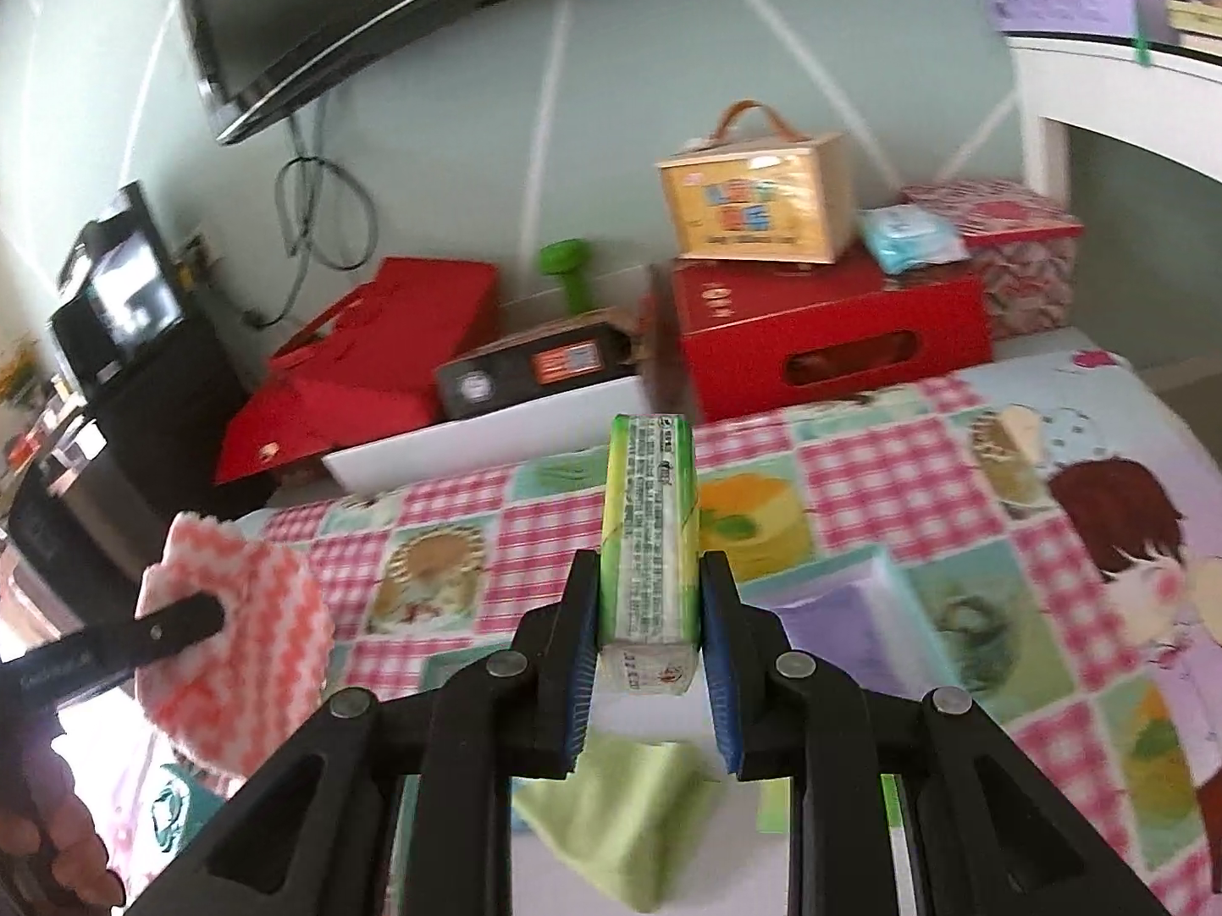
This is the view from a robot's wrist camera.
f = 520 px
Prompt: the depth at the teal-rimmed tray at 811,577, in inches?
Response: Estimated at 10.8 in.

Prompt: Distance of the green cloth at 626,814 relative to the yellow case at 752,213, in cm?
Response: Looks like 55.0 cm.

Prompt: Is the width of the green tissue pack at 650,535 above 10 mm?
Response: Yes.

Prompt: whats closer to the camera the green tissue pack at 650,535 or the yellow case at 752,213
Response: The green tissue pack, by the look of it.

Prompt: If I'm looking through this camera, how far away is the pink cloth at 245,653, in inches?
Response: It's about 6.2 in away.

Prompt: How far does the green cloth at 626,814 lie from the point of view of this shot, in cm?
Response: Maybe 18.3 cm.

